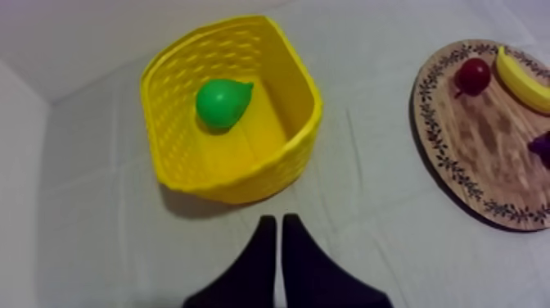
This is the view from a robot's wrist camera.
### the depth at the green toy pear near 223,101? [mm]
428 mm.

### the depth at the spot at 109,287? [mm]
390 mm.

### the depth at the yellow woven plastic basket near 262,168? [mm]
305 mm.

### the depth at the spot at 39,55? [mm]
473 mm.

